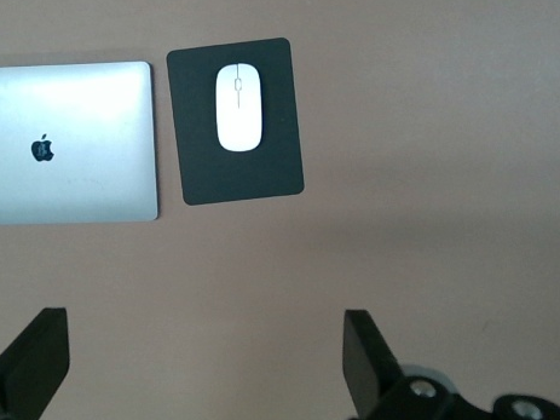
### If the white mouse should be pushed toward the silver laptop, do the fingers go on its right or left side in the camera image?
Right

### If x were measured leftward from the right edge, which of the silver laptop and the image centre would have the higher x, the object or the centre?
The object

